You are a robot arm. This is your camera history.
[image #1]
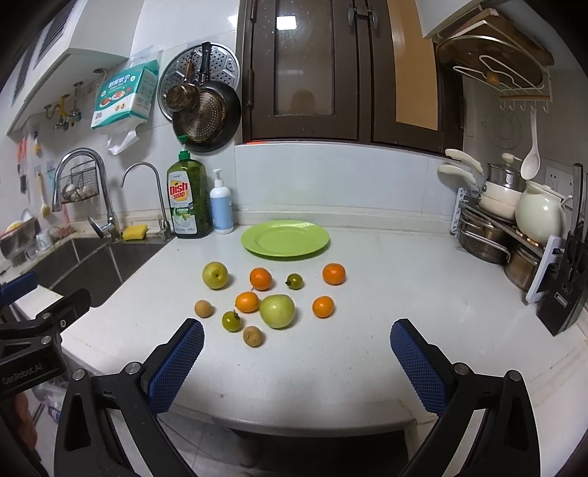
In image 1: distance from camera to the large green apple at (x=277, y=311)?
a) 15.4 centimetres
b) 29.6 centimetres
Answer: b
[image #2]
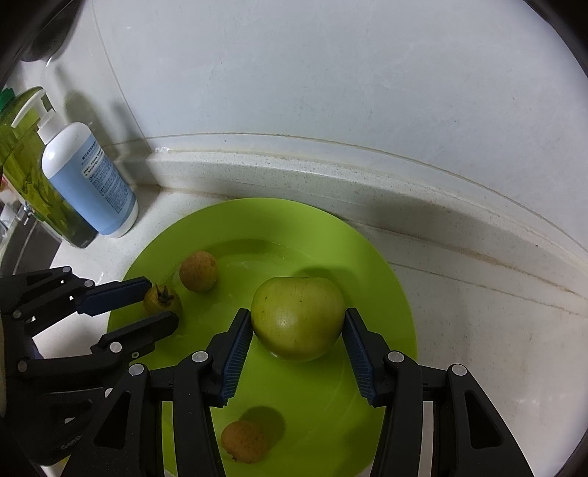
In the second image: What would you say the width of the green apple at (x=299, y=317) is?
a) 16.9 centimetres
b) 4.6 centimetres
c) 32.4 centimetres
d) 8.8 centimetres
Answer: b
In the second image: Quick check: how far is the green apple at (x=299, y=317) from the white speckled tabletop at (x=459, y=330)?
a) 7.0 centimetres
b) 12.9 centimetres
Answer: b
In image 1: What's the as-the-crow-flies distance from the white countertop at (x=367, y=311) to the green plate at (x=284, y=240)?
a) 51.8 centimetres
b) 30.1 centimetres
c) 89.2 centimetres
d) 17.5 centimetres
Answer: b
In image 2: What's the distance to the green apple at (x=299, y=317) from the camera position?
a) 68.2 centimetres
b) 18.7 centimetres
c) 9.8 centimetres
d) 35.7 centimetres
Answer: c
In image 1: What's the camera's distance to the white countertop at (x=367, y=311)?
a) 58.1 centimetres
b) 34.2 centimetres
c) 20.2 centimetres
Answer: b
